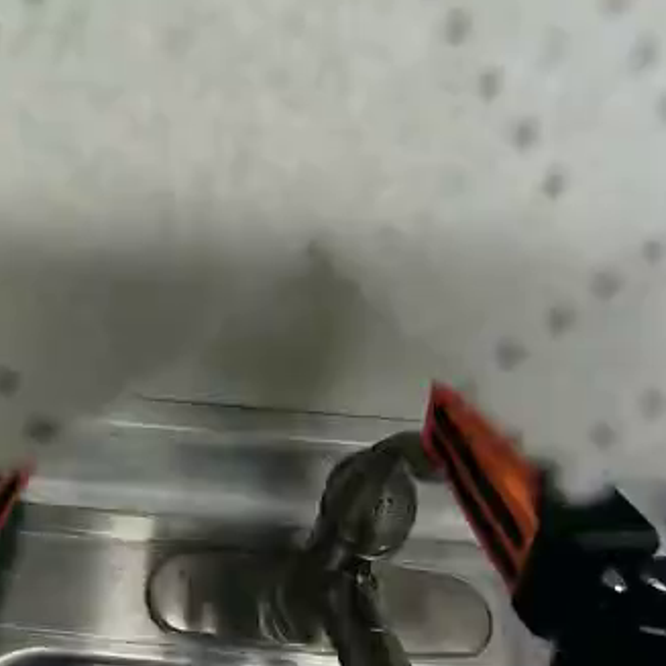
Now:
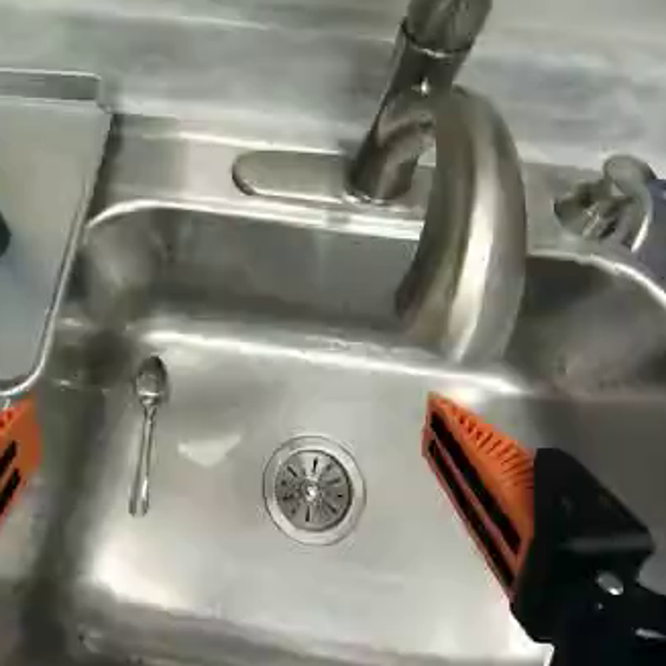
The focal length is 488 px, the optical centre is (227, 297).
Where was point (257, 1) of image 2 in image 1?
[171, 398]
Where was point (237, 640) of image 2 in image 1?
out of view
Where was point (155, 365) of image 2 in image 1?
out of view
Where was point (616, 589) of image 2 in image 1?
on the gripper
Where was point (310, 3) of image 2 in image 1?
[228, 401]
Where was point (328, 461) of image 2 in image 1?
out of view
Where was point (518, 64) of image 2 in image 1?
hidden
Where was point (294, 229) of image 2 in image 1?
out of view
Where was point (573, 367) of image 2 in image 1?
out of view
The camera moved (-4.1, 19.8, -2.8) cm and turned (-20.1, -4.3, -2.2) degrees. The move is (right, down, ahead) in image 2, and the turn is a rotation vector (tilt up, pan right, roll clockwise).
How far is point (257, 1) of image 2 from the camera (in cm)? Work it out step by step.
Same point in image 1: (171, 398)
Lens distortion: small
Without the rotation = (171, 398) rotated by (20.1, 4.3, 2.2) degrees = (208, 223)
Parallax in y = 223 - 1 = 222 px
Pixels from centre = 223 - 297 = -74 px
Depth = (focal length · move down - pixels from centre · move ahead) / parallax = (488 · 19.8 - (-74) · (-2.8)) / 222 = (9662.4 - 207.2) / 222 = 9455.2 / 222 = 42.6 cm
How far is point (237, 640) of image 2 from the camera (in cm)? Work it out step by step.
Same point in image 1: out of view, so can't triangulate
Depth ≈ 46.4 cm
